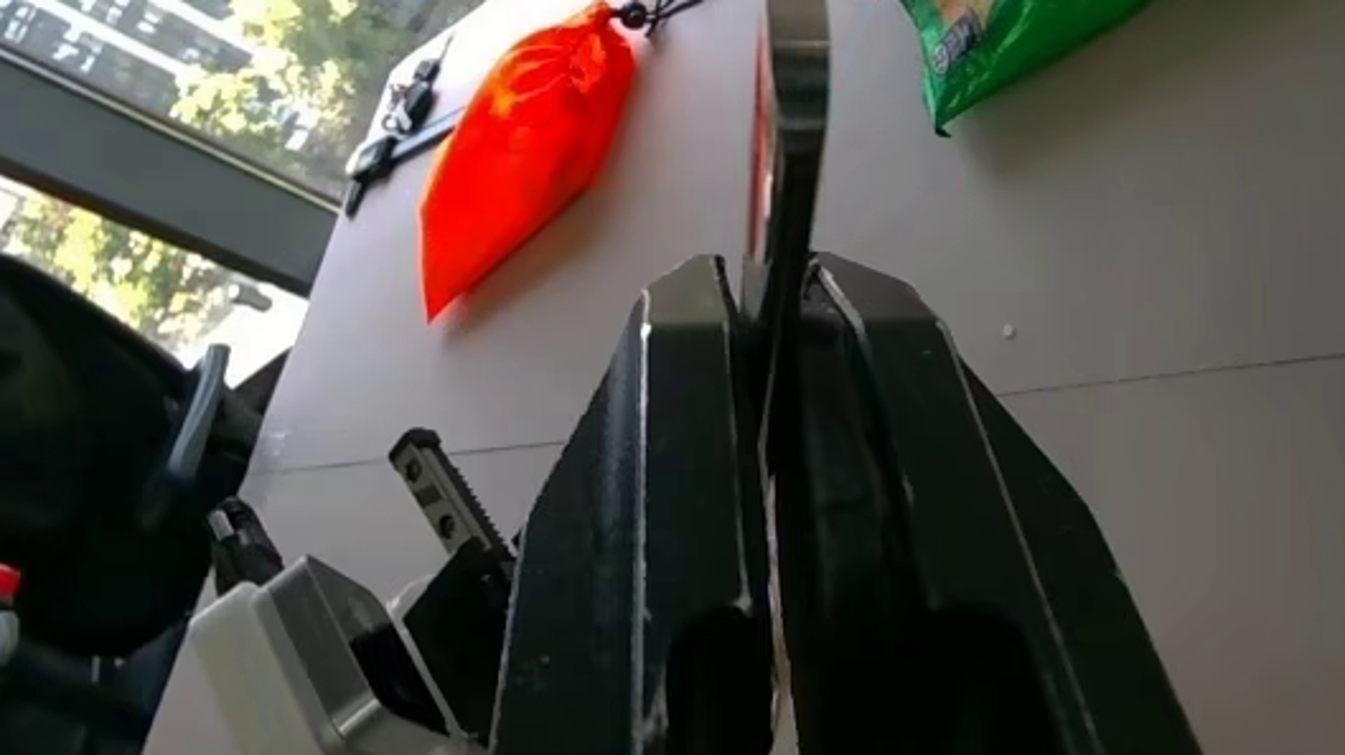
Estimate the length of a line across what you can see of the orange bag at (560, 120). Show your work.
Physical size ~ 7.9 cm
Endpoints: (492, 73), (607, 153)
Size in the image = sqrt((607 - 492)**2 + (153 - 73)**2) = 140 px
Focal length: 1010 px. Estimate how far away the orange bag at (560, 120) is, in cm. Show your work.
Distance from the camera = focal length * physical size / size in the image = 1010 * 7.9 / 140 = 57.0 cm
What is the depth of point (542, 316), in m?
0.550
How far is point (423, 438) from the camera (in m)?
0.280
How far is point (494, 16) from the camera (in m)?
0.816
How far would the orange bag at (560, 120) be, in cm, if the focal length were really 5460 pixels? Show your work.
Distance from the camera = focal length * physical size / size in the image = 5460 * 7.9 / 140 = 308.1 cm
